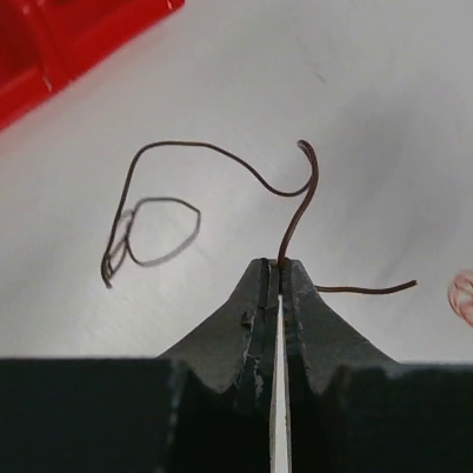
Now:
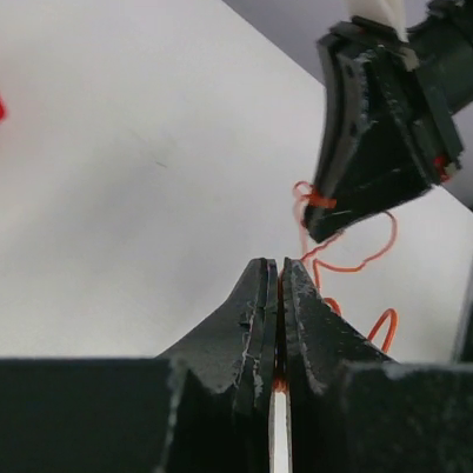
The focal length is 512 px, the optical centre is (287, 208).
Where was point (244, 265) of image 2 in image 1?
[383, 197]
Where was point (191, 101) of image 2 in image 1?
[359, 6]
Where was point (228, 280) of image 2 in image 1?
[367, 210]
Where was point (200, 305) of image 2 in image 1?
[338, 231]
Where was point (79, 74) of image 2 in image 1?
out of view
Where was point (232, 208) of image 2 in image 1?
[382, 135]
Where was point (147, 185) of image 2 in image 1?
[305, 98]
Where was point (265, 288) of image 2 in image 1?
on the gripper
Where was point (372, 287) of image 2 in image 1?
out of view
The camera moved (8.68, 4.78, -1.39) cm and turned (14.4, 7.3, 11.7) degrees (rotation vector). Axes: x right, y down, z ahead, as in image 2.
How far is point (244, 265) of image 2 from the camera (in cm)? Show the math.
Same point in image 1: (383, 197)
Lens distortion: small
Without the rotation = (383, 197) rotated by (-14.4, -7.3, -11.7) degrees = (327, 313)
Disparity in x = 327 - 244 = 83 px
Pixels from centre = 327 - 287 = 40 px
Depth = (focal length · move right - pixels from centre · move ahead) / disparity = (512 · 8.68 - 40 · (-1.39)) / 83 = (4444.16 - (-55.6)) / 83 = 4499.76 / 83 = 54.2 cm
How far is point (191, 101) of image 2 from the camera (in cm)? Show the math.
Same point in image 1: (359, 6)
Lens distortion: small
Without the rotation = (359, 6) rotated by (-14.4, -7.3, -11.7) degrees = (264, 141)
Disparity in x = 264 - 191 = 73 px
Pixels from centre = 264 - 287 = -23 px
Depth = (focal length · move right - pixels from centre · move ahead) / disparity = (512 · 8.68 - (-23) · (-1.39)) / 73 = (4444.16 - 31.97) / 73 = 4412.19 / 73 = 60.4 cm
